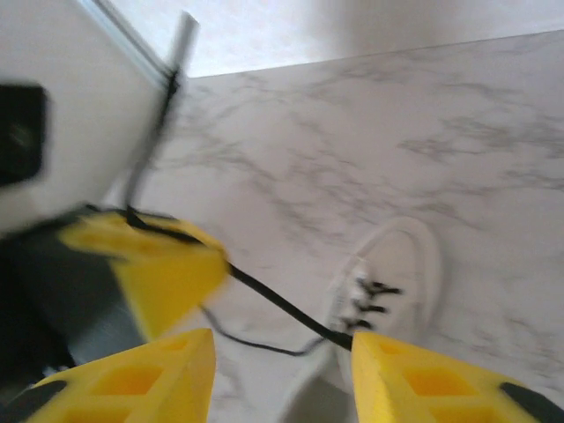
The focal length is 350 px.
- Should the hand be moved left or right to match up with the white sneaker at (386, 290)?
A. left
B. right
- B
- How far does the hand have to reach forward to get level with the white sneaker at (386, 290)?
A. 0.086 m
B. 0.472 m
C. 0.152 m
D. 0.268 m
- C
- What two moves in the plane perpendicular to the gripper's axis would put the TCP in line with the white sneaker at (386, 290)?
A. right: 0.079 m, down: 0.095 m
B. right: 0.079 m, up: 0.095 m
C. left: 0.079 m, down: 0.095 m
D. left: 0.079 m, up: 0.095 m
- A
